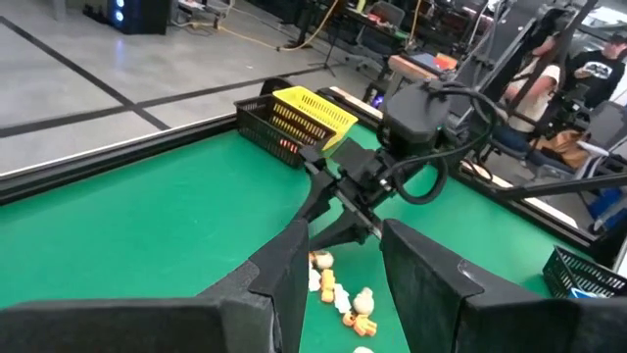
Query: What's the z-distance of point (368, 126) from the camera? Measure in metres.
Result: The camera is 0.789m from point (368, 126).
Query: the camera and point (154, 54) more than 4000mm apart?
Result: No
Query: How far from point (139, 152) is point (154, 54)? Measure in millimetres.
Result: The distance is about 2675mm.
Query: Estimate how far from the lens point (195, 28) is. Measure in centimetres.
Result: About 350.4cm from the camera.
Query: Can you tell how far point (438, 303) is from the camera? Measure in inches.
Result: About 2.6in.
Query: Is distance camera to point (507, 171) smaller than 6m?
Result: Yes
